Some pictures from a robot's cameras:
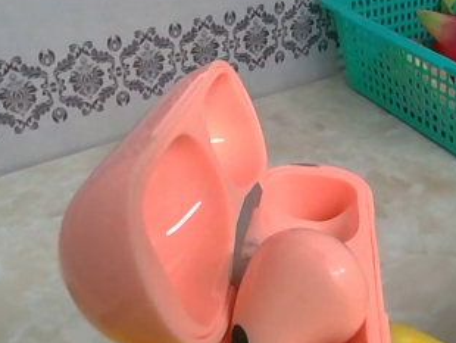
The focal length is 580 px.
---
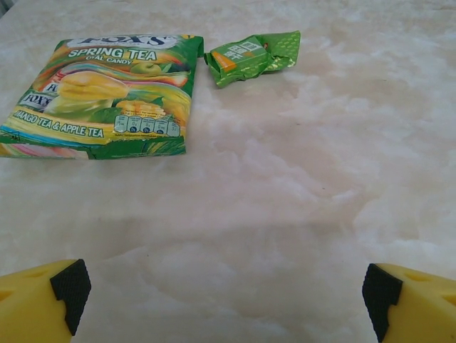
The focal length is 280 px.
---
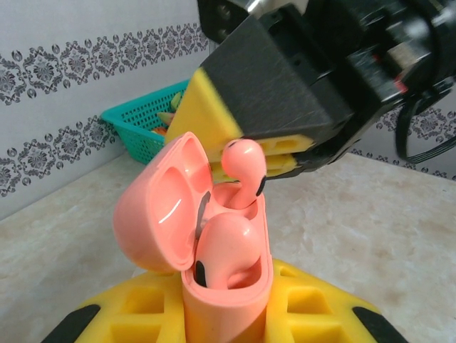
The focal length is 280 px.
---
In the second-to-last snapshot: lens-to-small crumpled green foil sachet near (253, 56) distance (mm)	227
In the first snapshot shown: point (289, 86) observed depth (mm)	657
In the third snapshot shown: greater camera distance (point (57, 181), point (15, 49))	point (57, 181)
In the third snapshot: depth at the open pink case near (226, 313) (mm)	57
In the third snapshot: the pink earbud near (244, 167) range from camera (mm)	90
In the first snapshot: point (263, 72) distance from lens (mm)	630
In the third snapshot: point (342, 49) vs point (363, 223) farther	point (363, 223)
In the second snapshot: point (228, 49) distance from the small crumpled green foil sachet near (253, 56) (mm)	23
